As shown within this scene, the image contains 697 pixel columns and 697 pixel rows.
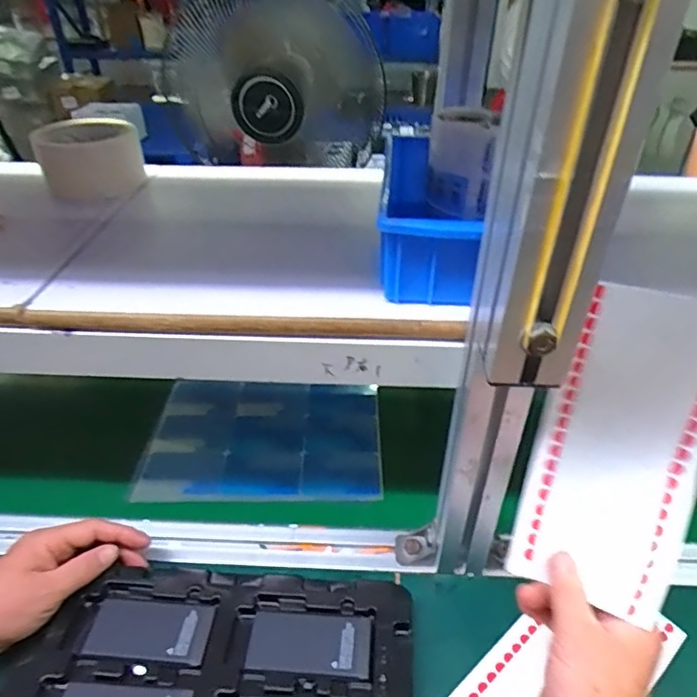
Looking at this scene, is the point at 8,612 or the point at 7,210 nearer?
the point at 8,612

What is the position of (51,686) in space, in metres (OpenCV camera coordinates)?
(-0.203, 0.232, 0.378)

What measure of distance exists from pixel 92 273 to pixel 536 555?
379 millimetres

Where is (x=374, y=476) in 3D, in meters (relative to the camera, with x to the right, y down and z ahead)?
(0.027, 0.132, 0.562)

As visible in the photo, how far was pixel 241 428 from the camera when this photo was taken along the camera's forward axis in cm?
60.5

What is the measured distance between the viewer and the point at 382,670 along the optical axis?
15.00 inches

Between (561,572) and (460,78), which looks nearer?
(561,572)

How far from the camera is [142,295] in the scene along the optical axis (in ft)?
1.331

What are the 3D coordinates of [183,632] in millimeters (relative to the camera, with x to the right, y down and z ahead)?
(-122, 210, 406)

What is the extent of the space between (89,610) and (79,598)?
1.1cm

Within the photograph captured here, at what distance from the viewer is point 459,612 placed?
447mm

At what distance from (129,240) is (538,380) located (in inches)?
13.85

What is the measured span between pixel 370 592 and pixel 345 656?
0.169 ft

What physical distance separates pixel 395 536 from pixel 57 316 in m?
0.332

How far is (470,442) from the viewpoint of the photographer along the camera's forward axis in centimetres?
37.6

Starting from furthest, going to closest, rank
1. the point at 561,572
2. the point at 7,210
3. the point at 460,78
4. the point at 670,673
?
the point at 460,78, the point at 7,210, the point at 670,673, the point at 561,572

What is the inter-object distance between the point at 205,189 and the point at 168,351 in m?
0.237

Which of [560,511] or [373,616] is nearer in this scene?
[560,511]

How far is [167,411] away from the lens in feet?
2.047

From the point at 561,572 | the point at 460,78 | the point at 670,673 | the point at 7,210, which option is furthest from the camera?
the point at 460,78

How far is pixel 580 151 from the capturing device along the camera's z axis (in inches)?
8.59

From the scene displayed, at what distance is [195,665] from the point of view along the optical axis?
390 mm

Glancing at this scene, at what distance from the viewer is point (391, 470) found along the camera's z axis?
0.753 m
